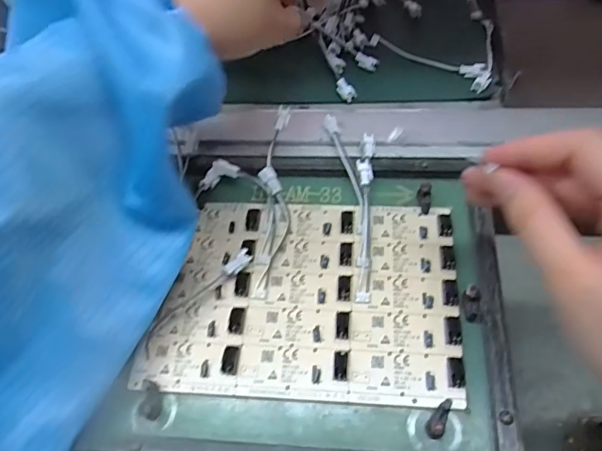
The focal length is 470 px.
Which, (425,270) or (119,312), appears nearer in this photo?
(119,312)

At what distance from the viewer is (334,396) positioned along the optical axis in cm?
26.6

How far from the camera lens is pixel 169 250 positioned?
0.261 metres

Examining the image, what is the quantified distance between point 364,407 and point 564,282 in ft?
0.429

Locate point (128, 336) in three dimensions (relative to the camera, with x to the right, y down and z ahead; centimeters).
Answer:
(-9.4, 6.1, 25.9)

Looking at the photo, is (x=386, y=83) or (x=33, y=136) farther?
(x=386, y=83)

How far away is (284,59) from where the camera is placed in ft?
1.322

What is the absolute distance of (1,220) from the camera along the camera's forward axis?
0.203m

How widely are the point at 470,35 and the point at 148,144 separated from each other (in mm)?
311

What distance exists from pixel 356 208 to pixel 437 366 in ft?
0.380

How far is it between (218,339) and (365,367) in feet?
0.295

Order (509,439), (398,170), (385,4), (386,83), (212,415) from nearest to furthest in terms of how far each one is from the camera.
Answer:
(509,439)
(212,415)
(398,170)
(386,83)
(385,4)

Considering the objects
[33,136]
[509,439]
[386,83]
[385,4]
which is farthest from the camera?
[385,4]

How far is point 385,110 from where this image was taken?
1.199ft

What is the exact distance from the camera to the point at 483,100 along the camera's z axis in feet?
1.190

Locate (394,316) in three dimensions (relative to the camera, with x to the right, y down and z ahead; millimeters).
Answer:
(57, 56, 285)

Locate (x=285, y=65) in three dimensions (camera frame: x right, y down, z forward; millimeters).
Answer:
(-13, -137, 401)

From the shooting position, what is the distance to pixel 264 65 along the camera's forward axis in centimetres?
40.6

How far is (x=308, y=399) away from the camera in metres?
0.266

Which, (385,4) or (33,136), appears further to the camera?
(385,4)

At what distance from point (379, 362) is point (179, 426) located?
0.119m

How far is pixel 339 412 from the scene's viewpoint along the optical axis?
261 mm

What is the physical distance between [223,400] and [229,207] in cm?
13.1
